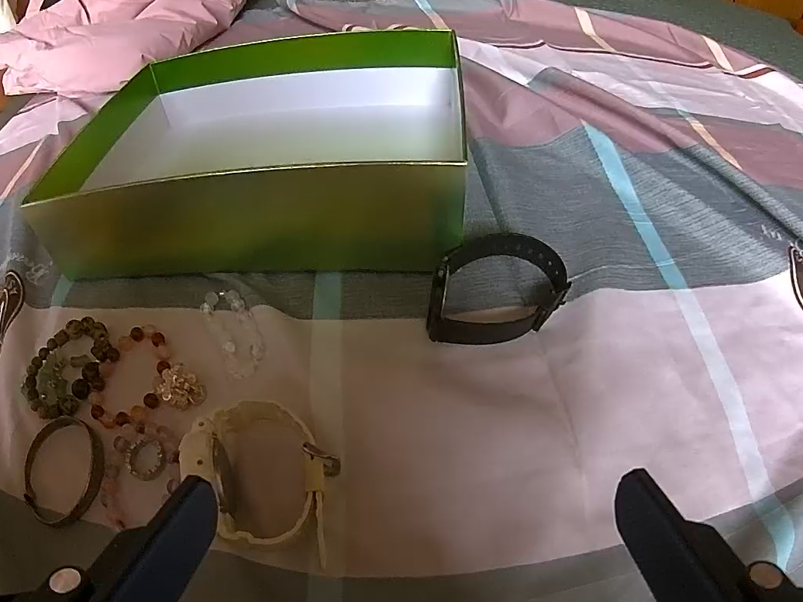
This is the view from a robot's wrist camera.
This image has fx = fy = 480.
[request] Starting at the cream watch at 203,450 and applying the offset to the black watch at 504,243 twice, on which side of the black watch at 504,243 do you land, left or right?
[reply] right
[request] Starting a slow upward pan at the bottom of the picture, which would a viewer see before the other: the cream watch at 203,450 or the black watch at 504,243?
[reply] the cream watch
[request] A robot reported the black watch at 504,243 as the more distant object compared with the cream watch at 203,450. Was that report accurate?
[reply] yes
[request] Which wording, farther from or closer to, turns 'the cream watch at 203,450 is ___ the lens than the black watch at 504,243' into an incorrect statement?
[reply] farther from
[request] Ranking the objects by how close they appear to the image's bottom edge, closest first, does the black watch at 504,243 rank above the cream watch at 203,450?
[reply] no
[request] Would the NumPy slice img[:, img.shape[1] // 2:] include the cream watch at 203,450?
[reply] no
